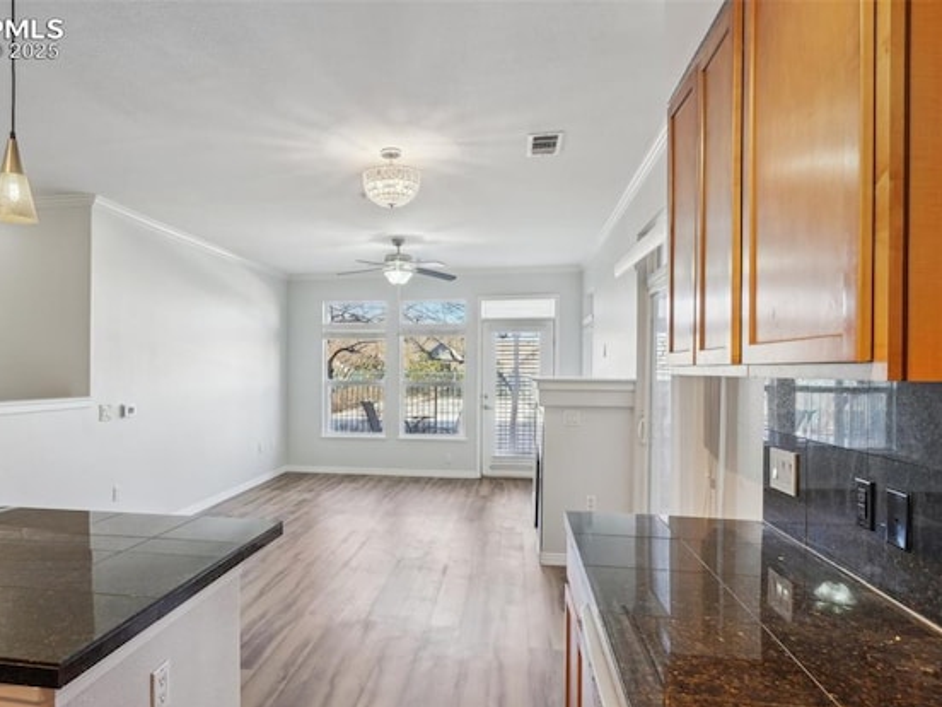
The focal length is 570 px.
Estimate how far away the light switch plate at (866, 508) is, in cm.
124.8
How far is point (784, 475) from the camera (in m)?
1.617
